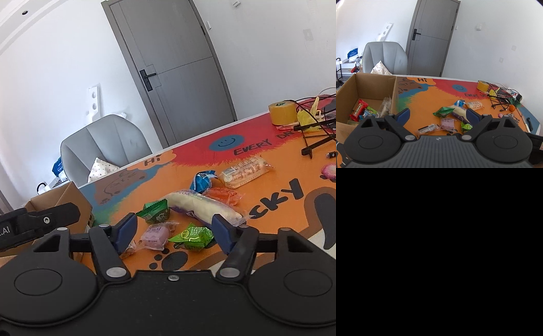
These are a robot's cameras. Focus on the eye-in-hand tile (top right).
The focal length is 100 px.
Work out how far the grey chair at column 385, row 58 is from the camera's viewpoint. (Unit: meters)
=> About 0.775 m
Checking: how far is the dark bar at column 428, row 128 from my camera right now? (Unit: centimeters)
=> About 22.6 cm
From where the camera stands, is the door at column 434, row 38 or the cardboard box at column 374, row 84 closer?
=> The cardboard box
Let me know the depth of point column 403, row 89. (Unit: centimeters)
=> About 39.1 cm
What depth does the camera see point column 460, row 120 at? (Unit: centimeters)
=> About 30.5 cm
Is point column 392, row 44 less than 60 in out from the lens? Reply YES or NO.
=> YES
